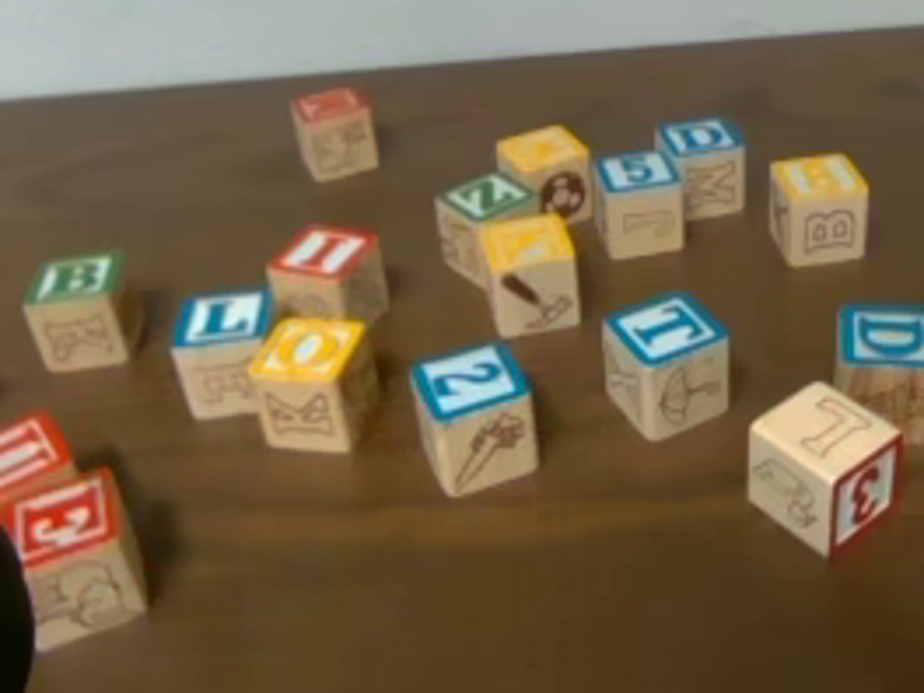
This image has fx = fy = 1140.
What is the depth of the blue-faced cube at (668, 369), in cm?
35.1
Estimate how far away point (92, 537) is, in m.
0.293
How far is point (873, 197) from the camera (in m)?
0.471
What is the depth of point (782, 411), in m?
0.315
